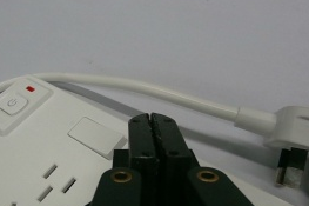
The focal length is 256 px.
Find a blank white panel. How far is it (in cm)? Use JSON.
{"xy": [96, 135], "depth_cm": 12.6}
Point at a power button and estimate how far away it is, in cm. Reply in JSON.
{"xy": [13, 104], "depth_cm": 14.8}
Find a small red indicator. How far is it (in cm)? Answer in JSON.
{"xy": [31, 87], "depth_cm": 15.5}
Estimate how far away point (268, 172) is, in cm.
13.0
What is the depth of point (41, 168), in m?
0.119
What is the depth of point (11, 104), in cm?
14.8
